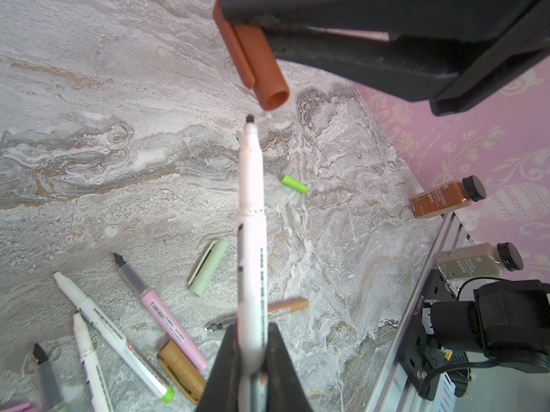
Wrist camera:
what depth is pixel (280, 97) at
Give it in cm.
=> 8.1
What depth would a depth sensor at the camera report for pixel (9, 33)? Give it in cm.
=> 20.3
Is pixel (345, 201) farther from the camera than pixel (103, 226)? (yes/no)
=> Yes.
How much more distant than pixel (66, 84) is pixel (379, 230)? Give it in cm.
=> 20.7
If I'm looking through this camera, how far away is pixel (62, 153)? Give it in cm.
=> 19.8
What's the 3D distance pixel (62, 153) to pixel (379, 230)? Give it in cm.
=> 44.3
